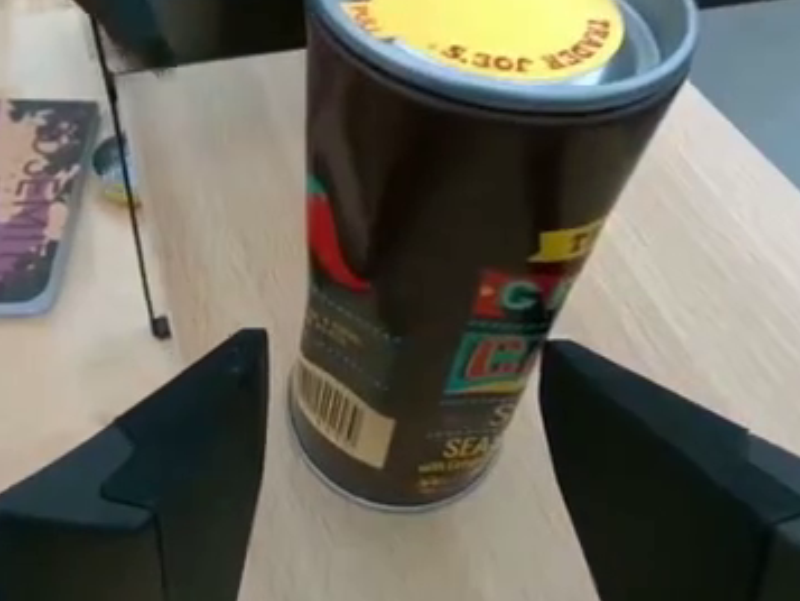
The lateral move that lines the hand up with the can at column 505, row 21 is 1.1 centimeters right.
